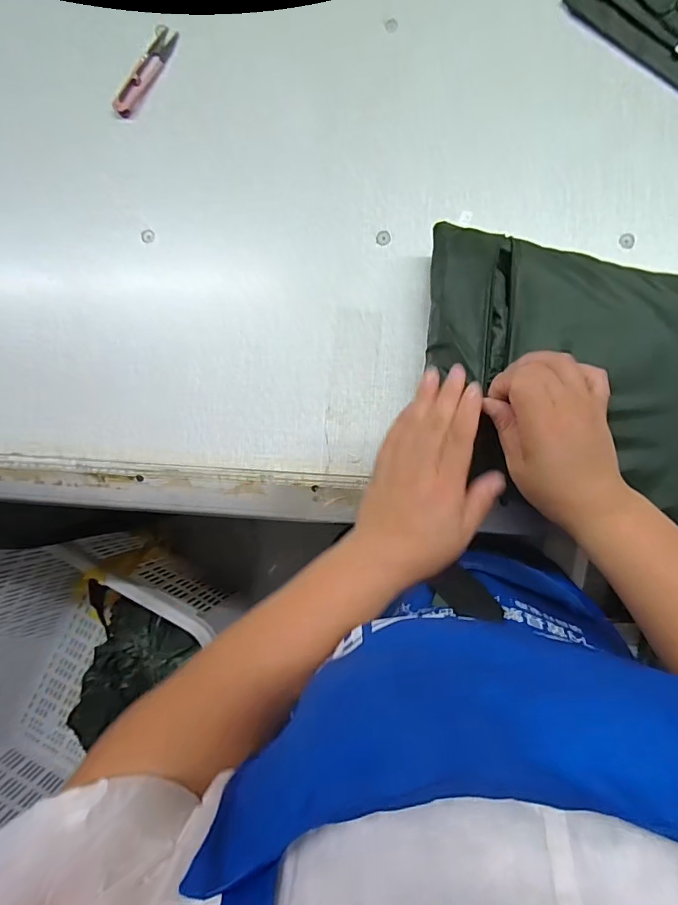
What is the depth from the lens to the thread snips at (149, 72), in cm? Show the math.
Opposite edges: (171, 30), (118, 117)
True size parallel to the image plane: about 10.9 cm
Size in the image = sqrt((171 - 118)^2 + (117 - 30)^2) = 102 px
Focal length: about 470 px
Depth = focal length * true size / size in the image = 470 * 10.9 / 102 = 50.2 cm
